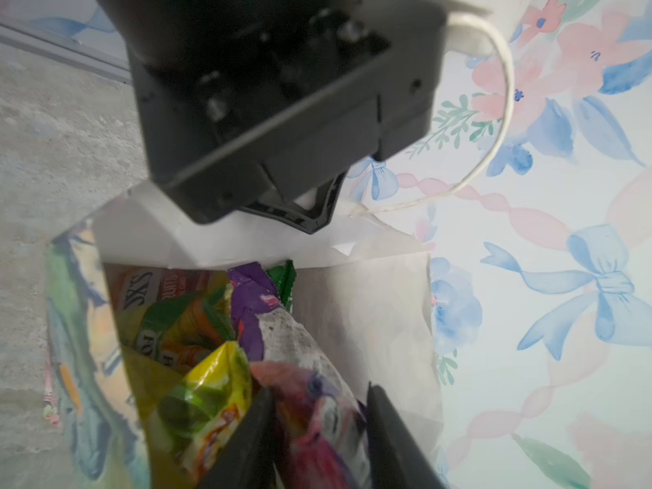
* **pixel (243, 451) distance from lens:** 63 mm
* **farther one between pixel (513, 404) and pixel (357, 226):** pixel (513, 404)
* **pixel (243, 451) / pixel (93, 260) distance:** 61 mm
* **farthest of pixel (527, 163) and pixel (44, 102):** pixel (527, 163)
* **pixel (93, 260) camera range:** 73 mm
